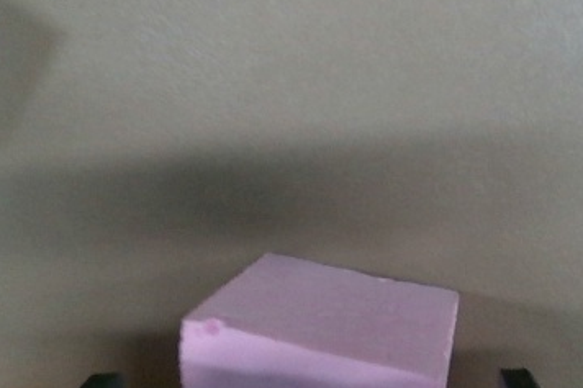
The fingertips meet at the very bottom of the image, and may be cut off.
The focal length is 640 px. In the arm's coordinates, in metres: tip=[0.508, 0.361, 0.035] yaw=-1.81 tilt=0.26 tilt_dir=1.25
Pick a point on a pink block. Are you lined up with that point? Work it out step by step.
Pink block: at (315, 365)
Where the gripper would land: (312, 378)
Gap right in the image ≈ 0.008 m
Gap up in the image ≈ 0.014 m
Image right, in the arm's axes = (cos(yaw), sin(yaw)) = (cos(-1.81), sin(-1.81)) = (-0.237, -0.972)
Image up, in the arm's axes = (-sin(yaw), cos(yaw)) = (0.972, -0.237)
Move = gap right * image right + gap up * image up = 0.008 * (-0.237, -0.972) + 0.014 * (0.972, -0.237) = (0.012, -0.011) m
Goal = tip + move = (0.508, 0.361) + (0.012, -0.011) = (0.520, 0.350) m
Length of the move = sqrt(0.012^2 + (-0.011)^2) = 0.016 m
Lined up (within 0.02 m)? 0.016 < 0.02, so yes
